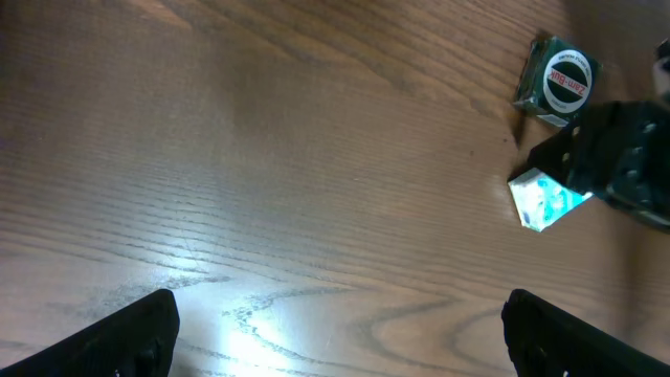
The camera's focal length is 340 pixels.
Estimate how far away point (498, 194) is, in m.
0.336
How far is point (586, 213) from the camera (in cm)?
37.0
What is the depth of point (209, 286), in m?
0.274
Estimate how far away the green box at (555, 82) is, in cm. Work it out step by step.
True size: about 6.8 cm
Opposite edges: (540, 117), (572, 45)
Apparent size = sqrt((572 - 540)^2 + (117 - 45)^2) = 79 px
Distance = focal length * true size / apparent size = 340 * 6.8 / 79 = 29.3 cm
